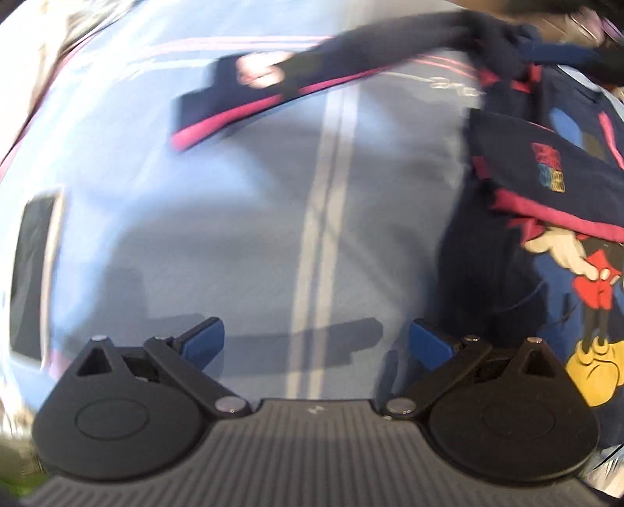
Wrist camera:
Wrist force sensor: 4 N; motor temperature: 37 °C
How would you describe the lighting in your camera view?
Bright, with soft shadows
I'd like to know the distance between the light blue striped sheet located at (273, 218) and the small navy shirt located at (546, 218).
Just about 22.3 cm.
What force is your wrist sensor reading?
4 N
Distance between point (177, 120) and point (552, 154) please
About 34.6 cm, straight-line.
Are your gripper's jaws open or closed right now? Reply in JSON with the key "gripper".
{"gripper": "open"}
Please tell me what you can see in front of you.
My open black gripper is over a light blue striped sheet, with a navy garment with pink trim and a cartoon print on the right and a phone-like device on the left.
